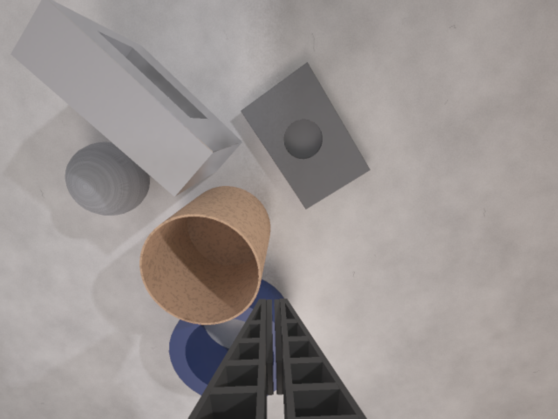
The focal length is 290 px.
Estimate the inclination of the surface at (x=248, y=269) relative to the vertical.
approx. 0°

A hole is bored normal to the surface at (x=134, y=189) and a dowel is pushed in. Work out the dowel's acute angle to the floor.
approx. 23°

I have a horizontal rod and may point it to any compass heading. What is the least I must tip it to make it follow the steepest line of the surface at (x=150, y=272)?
approx. 90°

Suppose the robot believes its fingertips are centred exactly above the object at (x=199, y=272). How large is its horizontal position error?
approx. 5.1 cm

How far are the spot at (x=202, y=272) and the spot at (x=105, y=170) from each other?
approx. 10.9 cm

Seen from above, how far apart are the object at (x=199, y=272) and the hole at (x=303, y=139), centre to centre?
approx. 10.2 cm

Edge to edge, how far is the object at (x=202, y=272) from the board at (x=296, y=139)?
approx. 3.0 cm

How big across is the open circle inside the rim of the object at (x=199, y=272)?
approx. 7.5 cm

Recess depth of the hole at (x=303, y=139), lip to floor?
approx. 0.9 cm

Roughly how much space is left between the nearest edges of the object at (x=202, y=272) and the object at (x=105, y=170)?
approx. 3.1 cm

